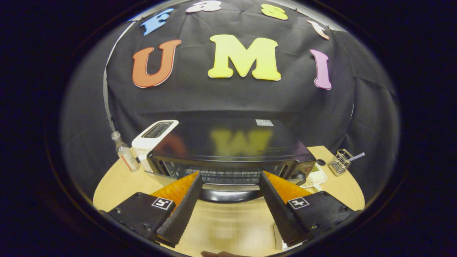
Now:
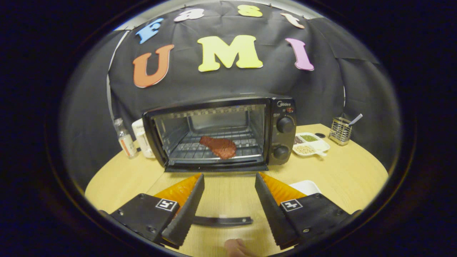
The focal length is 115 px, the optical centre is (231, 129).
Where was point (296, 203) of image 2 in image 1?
on the gripper
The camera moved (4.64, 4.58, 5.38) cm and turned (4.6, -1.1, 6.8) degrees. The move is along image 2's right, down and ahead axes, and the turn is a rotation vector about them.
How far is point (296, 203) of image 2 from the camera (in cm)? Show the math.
Same point in image 1: it moves with the camera, so can't triangulate
Depth by eye ~ 6.0 cm
